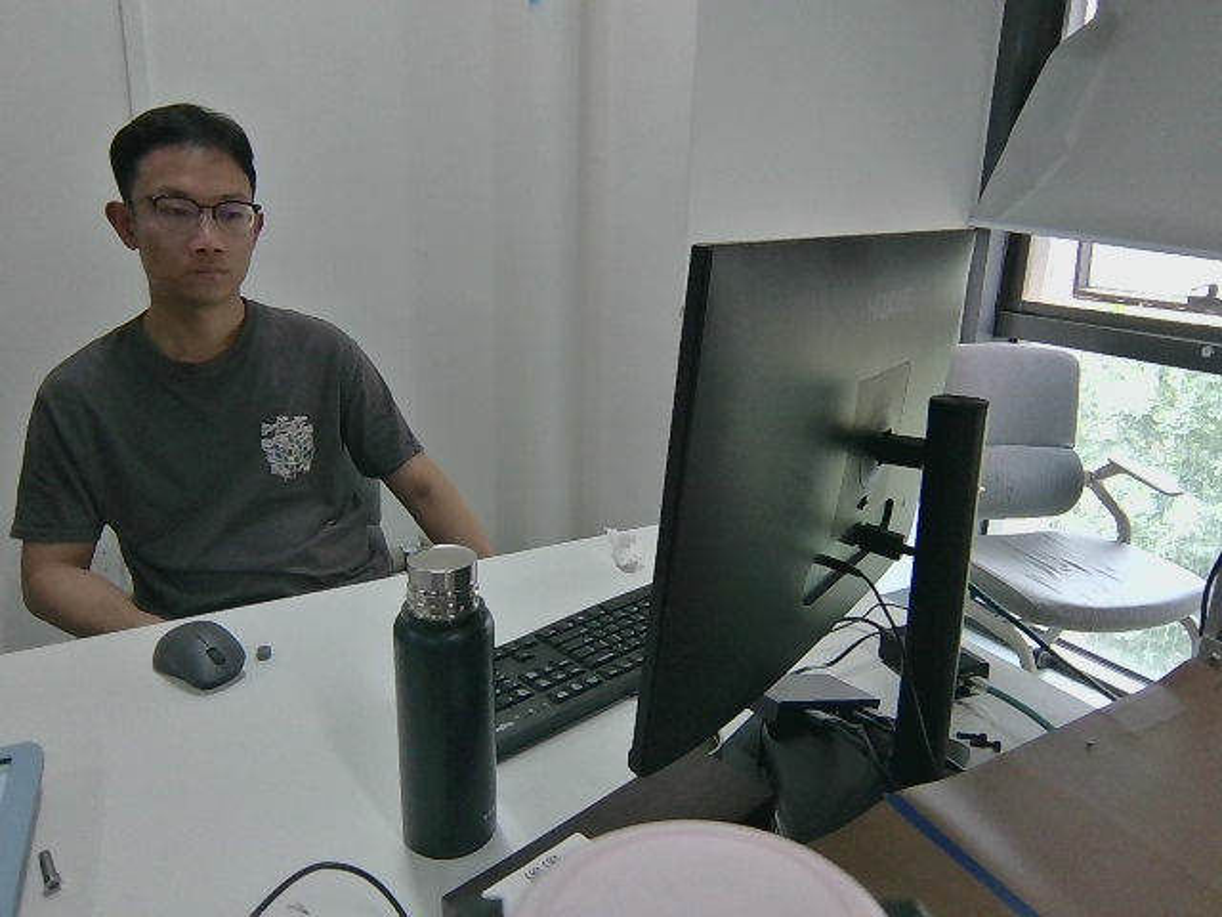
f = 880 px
If this photo were mirrored left to right, would the monitor end up on the right half?
No
Treated as a south-up map, would the dark bottle at pixel (443, 625) lie to the north of the monitor?
Yes
A curtain drawn sideways across the camera's view hides the dark bottle at pixel (443, 625) sooner than the monitor. Was it drawn from the left or right?
Left
